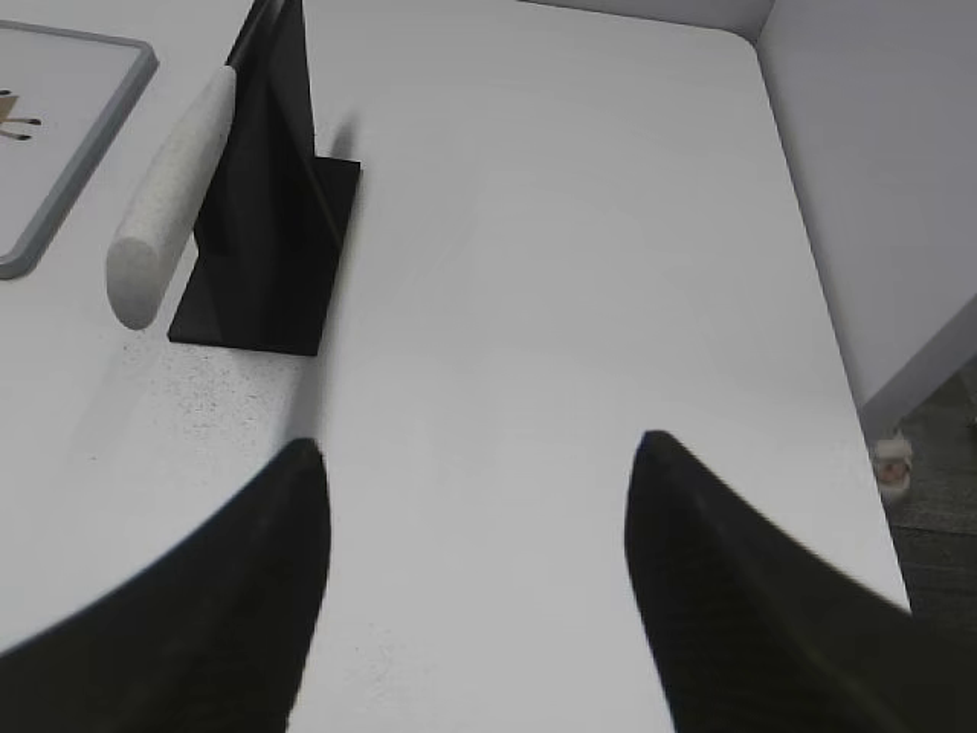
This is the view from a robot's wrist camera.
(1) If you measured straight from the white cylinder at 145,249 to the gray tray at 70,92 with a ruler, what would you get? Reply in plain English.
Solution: That's roughly 331 mm.
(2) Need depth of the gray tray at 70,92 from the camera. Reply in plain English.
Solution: Estimated at 503 mm.
